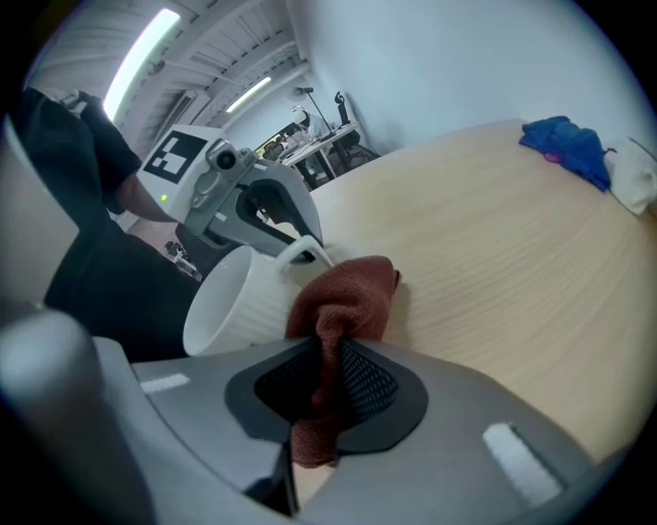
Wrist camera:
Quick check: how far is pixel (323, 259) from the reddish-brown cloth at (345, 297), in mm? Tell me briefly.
Straight-line distance, pixel (323, 259) to the reddish-brown cloth at (345, 297): 37 millimeters.
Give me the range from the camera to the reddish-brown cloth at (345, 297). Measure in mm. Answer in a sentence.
As far as I can tell, the reddish-brown cloth at (345, 297) is 113 millimeters from the camera.
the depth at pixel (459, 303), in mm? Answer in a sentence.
Pixel (459, 303) appears at a camera distance of 109 millimeters.
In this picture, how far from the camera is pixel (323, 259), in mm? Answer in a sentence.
The distance between the lens and pixel (323, 259) is 130 millimeters.
